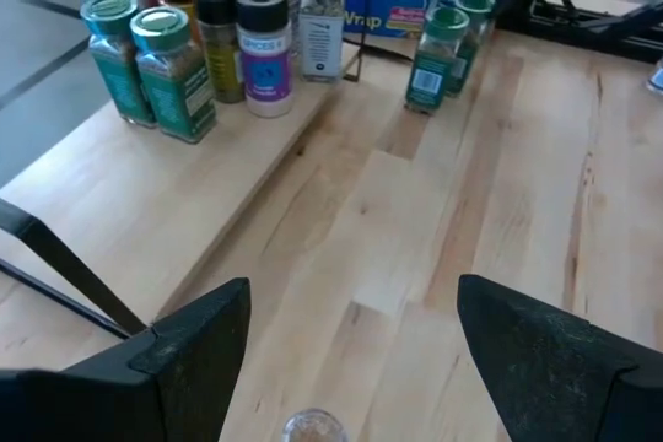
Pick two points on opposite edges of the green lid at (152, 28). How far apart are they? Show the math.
Real span ≈ 4.2 cm
Opposite edges: (131, 28), (188, 28)
Span in pixels = 188 - 131 = 57 px
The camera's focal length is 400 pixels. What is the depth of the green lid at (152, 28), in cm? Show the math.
Depth = focal length × real span / span in pixels = 400 × 4.2 / 57 = 29.5 cm
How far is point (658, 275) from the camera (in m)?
0.353
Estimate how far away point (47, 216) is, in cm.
32.7
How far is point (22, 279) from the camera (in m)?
0.336
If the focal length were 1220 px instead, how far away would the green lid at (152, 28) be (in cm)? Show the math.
Depth = focal length × real span / span in pixels = 1220 × 4.2 / 57 = 89.9 cm
